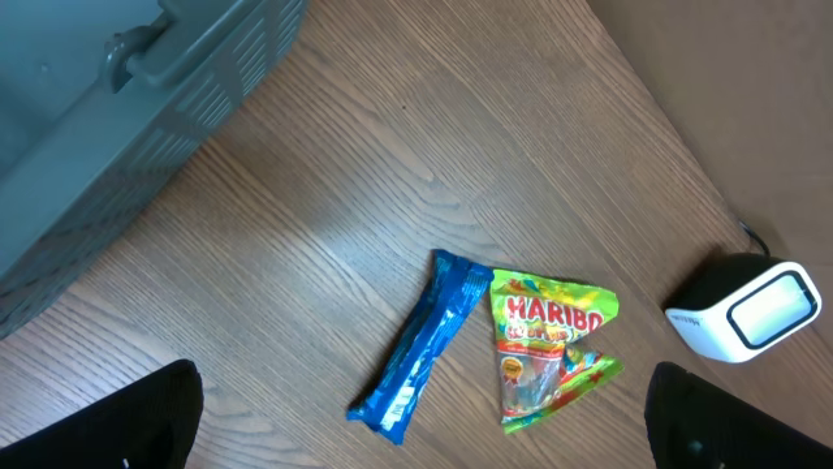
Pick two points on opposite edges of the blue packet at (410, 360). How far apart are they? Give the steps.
True span ~ 18.1 cm
Opposite edges: (373, 429), (466, 260)
Span in pixels = sqrt((466 - 373)**2 + (429 - 260)**2) = 193 px
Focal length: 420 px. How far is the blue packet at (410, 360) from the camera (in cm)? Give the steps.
Distance = focal length * true span / span in pixels = 420 * 18.1 / 193 = 39.4 cm
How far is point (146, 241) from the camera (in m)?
0.36
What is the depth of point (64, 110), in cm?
31.0
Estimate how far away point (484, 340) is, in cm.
45.5
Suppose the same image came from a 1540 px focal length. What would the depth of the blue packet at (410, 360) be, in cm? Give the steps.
Distance = focal length * true span / span in pixels = 1540 * 18.1 / 193 = 144.4 cm
